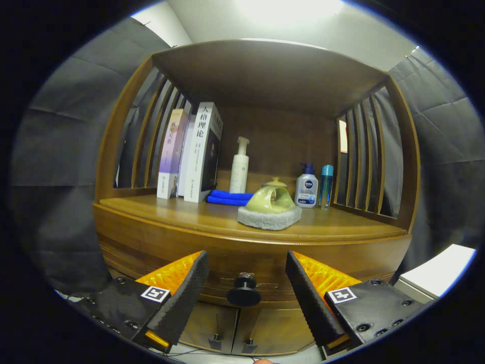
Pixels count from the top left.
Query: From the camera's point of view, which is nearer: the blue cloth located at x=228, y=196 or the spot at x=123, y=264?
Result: The spot at x=123, y=264.
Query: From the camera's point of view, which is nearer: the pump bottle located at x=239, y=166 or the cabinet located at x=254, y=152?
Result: The pump bottle.
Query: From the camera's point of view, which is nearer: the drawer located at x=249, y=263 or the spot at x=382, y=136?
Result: The drawer located at x=249, y=263.
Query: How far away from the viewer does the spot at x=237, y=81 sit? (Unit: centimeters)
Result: 38.2 cm.
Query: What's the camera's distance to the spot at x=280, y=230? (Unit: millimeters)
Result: 209 mm.
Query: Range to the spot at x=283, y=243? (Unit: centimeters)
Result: 17.9 cm.
